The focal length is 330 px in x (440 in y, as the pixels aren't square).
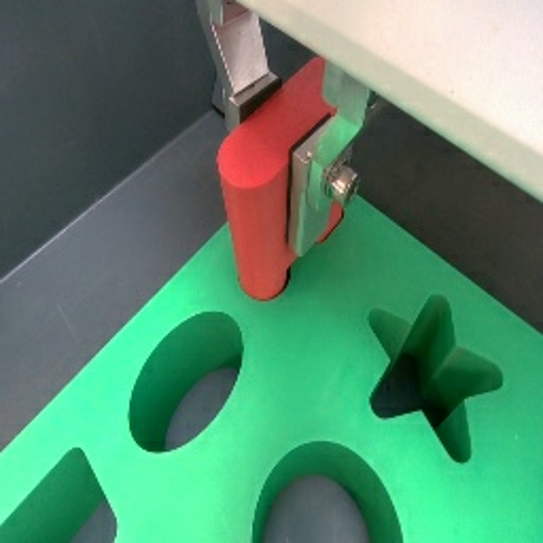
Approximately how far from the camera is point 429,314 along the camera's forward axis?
0.16m

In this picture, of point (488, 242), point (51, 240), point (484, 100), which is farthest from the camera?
point (51, 240)

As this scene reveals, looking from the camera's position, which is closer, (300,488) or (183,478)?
(183,478)

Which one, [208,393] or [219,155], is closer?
[219,155]

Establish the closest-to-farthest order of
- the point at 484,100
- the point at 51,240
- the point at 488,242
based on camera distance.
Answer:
the point at 484,100 → the point at 488,242 → the point at 51,240

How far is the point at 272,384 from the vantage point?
0.14 m

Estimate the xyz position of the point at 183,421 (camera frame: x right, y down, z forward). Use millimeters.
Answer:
(-44, 60, 177)

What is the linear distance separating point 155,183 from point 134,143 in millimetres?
31

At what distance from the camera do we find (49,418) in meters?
0.14

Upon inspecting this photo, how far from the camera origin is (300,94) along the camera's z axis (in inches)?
5.14

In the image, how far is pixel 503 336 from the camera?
0.14 metres

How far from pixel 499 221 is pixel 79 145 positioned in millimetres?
282

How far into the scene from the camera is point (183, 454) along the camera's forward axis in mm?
132

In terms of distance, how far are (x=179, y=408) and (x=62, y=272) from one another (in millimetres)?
125

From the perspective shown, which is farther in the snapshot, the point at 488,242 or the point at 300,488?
the point at 488,242

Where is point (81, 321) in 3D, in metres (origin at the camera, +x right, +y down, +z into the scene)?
(-0.121, 0.025, 0.217)

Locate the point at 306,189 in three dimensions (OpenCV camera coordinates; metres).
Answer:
(0.015, -0.022, 0.118)

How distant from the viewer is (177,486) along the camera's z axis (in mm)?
127

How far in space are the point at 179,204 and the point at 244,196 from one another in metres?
0.16

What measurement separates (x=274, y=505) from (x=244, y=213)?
0.330 feet

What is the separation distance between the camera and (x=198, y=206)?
0.26 metres

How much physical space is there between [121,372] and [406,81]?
13.9 cm

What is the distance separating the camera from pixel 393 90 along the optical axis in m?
0.07
